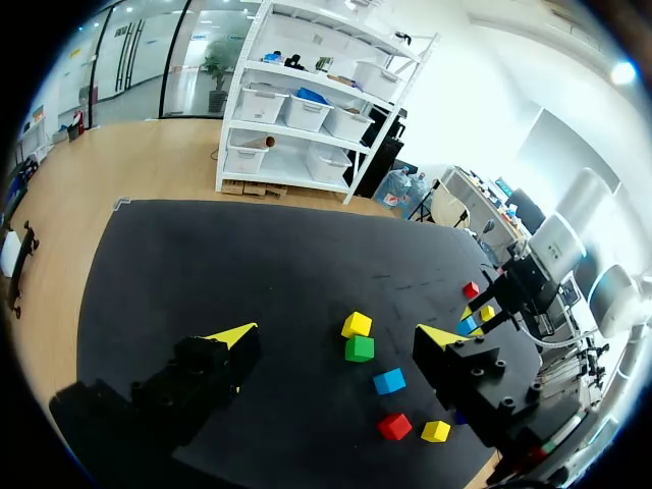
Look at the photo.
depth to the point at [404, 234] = 55.9 centimeters.
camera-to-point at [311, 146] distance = 169.9 centimeters.
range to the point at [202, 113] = 219.4 centimeters.
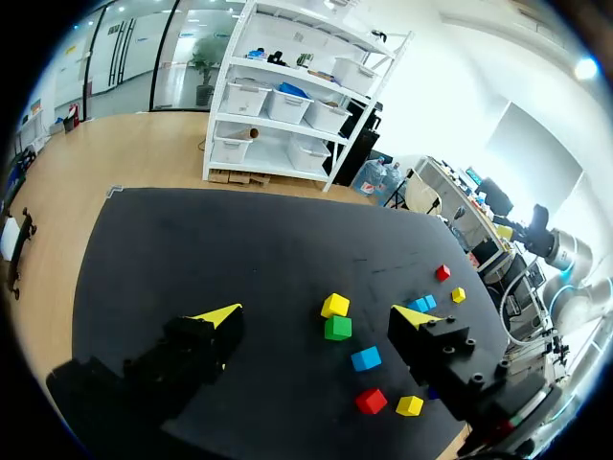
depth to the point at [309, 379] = 22.3 centimeters.
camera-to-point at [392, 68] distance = 106.3 centimeters.
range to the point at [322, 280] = 34.6 centimeters.
